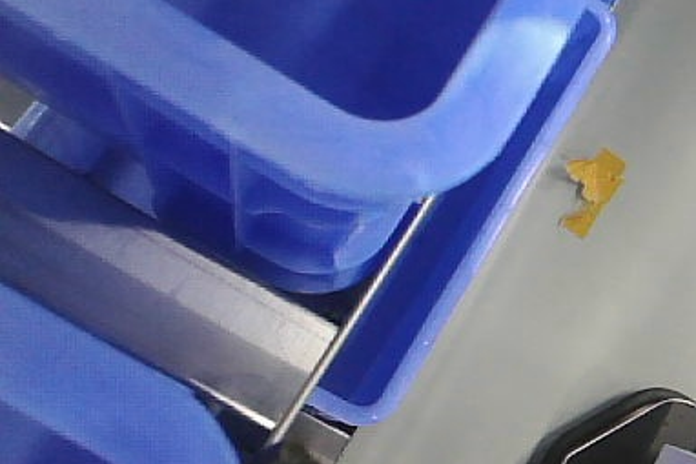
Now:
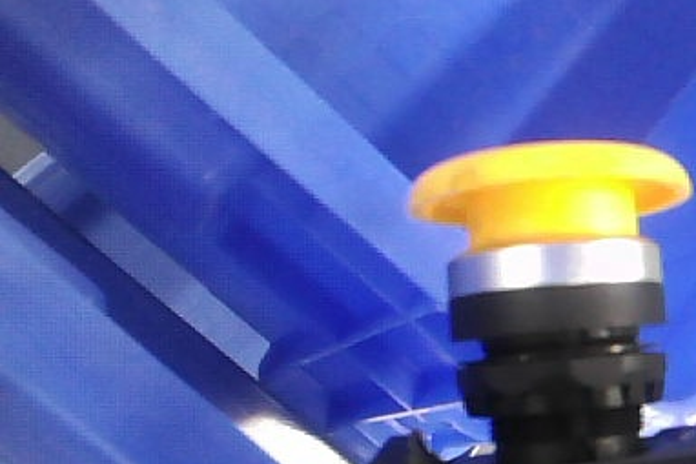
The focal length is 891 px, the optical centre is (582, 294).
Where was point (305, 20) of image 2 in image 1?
out of view
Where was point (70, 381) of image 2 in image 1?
out of view
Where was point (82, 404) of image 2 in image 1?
out of view
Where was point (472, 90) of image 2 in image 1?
out of view
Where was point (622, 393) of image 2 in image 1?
moved
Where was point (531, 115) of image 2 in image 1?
out of view
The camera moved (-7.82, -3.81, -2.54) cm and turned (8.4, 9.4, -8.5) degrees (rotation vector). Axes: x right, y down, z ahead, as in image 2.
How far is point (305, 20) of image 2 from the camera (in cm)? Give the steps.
In image 1: out of view, so can't triangulate
Estimated depth ≈ 33.4 cm
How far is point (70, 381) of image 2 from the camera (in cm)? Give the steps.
In image 1: out of view, so can't triangulate
Estimated depth ≈ 13.2 cm
